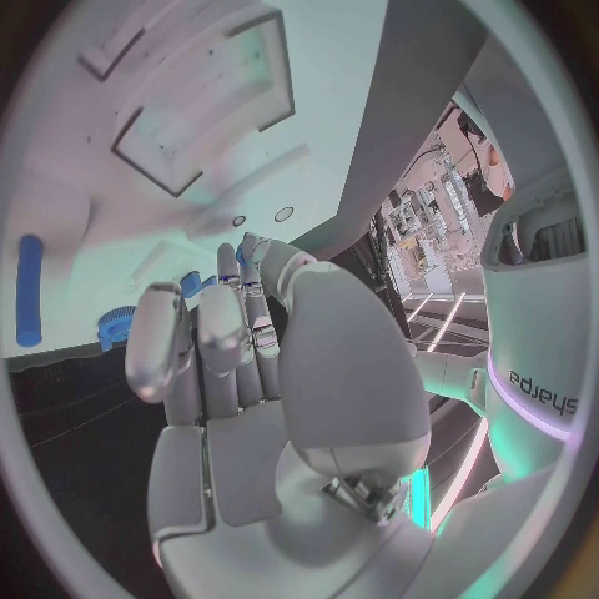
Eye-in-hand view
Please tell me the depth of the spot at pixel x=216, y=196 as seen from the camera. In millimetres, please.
Approximately 104 mm.
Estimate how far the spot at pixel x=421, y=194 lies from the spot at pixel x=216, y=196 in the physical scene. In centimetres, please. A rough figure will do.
358 cm or so.
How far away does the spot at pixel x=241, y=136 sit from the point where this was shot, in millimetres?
Around 61 mm.
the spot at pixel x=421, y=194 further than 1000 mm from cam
Yes
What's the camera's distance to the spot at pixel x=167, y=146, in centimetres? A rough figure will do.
The depth is 4 cm.
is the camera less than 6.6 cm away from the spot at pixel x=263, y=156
No
